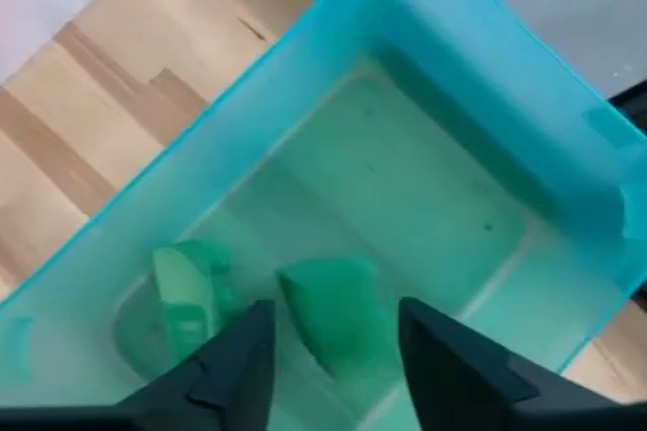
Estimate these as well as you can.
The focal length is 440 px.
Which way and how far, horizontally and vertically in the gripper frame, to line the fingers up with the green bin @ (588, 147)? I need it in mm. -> 87 mm right, then 34 mm up
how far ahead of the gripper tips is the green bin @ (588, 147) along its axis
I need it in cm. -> 5.3 cm
